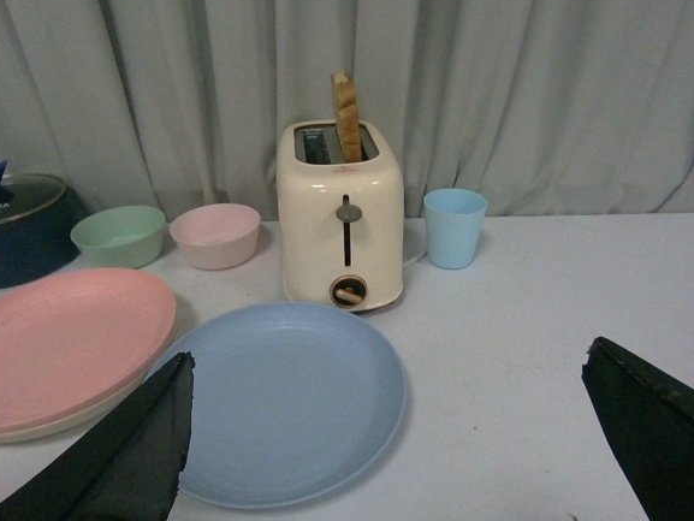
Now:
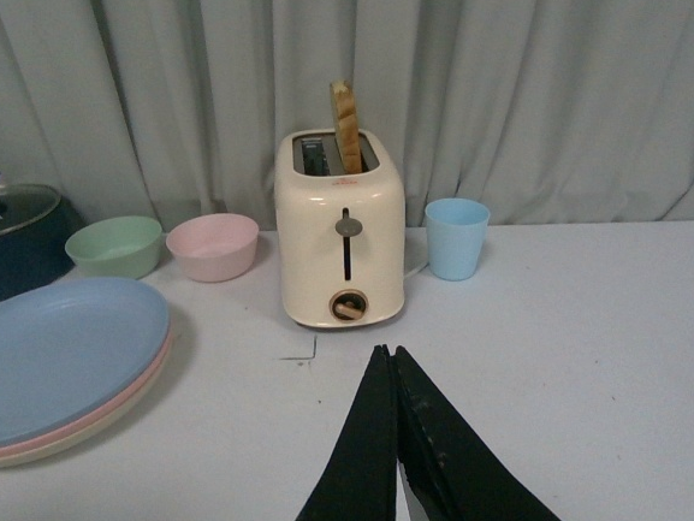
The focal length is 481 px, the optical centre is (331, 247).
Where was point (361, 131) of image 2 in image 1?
[361, 122]
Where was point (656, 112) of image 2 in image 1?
[651, 105]
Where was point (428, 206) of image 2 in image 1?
[427, 196]
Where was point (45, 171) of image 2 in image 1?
[50, 161]
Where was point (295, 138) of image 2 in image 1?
[296, 129]
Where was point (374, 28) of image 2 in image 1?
[375, 20]
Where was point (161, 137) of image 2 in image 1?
[165, 128]
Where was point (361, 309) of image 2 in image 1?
[360, 295]
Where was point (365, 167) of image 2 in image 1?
[364, 156]
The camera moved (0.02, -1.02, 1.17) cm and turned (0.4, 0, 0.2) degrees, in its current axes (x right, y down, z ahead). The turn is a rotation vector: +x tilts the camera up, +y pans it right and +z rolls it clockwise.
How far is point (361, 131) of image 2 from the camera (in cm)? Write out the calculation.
In image 1: (361, 122)
Lens distortion: small
Without the rotation = (361, 122) rotated by (-0.4, 0, -0.2) degrees = (361, 125)
Disparity in y = 125 - 131 = -6 px, too small to triangulate
Depth by eye ~ 59.0 cm
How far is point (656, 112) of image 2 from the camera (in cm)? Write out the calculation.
In image 1: (651, 105)
Lens distortion: small
Without the rotation = (651, 105) rotated by (-0.4, 0, -0.2) degrees = (650, 108)
Disparity in x = 650 - 656 = -6 px, too small to triangulate
Depth by eye ~ 59.8 cm
